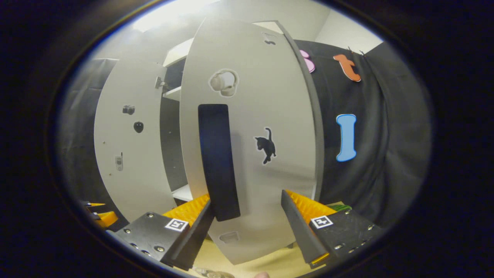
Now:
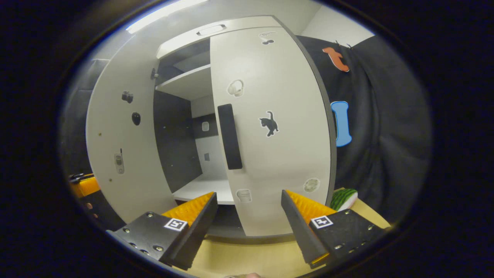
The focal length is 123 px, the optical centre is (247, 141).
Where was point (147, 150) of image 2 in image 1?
[152, 153]
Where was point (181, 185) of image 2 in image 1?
[181, 184]
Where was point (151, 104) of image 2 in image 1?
[157, 111]
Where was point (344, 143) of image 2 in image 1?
[347, 158]
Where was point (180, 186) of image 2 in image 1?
[179, 186]
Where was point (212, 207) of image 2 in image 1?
on the gripper
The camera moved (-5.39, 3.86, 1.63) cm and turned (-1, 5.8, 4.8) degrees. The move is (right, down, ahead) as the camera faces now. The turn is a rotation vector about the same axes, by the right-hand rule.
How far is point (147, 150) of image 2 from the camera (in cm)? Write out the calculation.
Match in image 1: (152, 153)
Lens distortion: too large to triangulate
Depth by eye ≈ 27.8 cm
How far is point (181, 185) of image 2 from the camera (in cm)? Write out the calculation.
Match in image 1: (181, 184)
Lens distortion: too large to triangulate
Depth by eye ≈ 40.8 cm
